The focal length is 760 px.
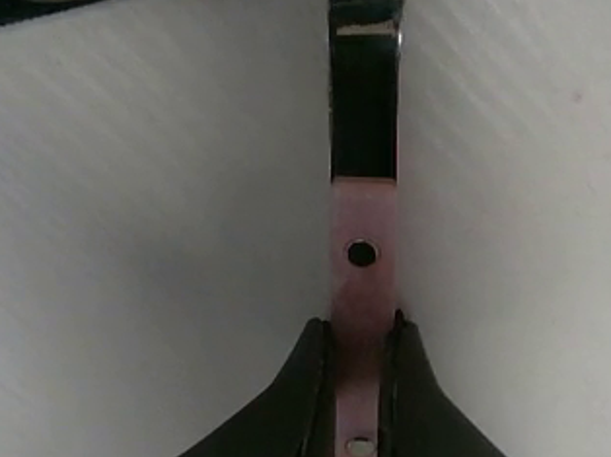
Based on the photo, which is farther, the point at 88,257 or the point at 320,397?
the point at 88,257

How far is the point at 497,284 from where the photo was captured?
0.458 feet

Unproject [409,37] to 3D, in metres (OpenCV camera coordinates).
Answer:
(0.016, -0.030, 0.119)

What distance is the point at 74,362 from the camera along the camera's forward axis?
162mm

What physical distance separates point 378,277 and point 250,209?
0.086 ft

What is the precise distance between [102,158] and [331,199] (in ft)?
0.135

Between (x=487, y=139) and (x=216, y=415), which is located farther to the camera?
(x=216, y=415)

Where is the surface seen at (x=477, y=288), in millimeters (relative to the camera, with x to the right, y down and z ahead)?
(32, 11, 140)

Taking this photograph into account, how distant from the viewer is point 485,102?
12.2 centimetres

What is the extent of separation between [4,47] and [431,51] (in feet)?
0.225

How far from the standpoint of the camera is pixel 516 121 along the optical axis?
12.3 cm

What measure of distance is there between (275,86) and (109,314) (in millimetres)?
59

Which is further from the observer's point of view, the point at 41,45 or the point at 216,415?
the point at 216,415

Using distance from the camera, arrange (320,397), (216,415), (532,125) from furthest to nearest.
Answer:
(216,415), (532,125), (320,397)

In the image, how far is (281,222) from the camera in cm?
13.9

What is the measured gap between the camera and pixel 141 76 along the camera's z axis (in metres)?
0.129

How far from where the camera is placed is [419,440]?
3.33 inches

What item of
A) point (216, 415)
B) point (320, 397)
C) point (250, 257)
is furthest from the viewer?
point (216, 415)

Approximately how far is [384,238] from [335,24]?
3.7 cm

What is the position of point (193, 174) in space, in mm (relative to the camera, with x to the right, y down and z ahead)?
(-19, -9, 137)

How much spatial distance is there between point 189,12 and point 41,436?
0.104 metres

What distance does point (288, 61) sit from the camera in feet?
0.406

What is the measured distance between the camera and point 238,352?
0.156 metres
